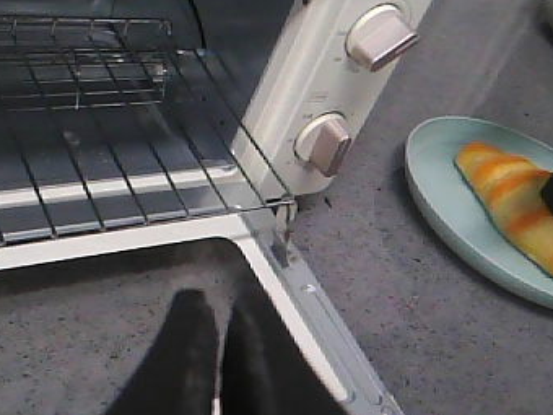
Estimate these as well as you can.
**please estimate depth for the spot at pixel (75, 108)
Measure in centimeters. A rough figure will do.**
50 centimeters

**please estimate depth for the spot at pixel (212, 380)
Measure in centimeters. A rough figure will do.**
10 centimeters

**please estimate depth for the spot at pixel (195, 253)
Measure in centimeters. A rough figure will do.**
45 centimeters

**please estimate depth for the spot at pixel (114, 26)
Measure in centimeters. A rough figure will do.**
56 centimeters

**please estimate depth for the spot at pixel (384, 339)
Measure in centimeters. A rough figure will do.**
47 centimeters

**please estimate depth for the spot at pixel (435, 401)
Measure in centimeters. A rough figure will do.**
45 centimeters

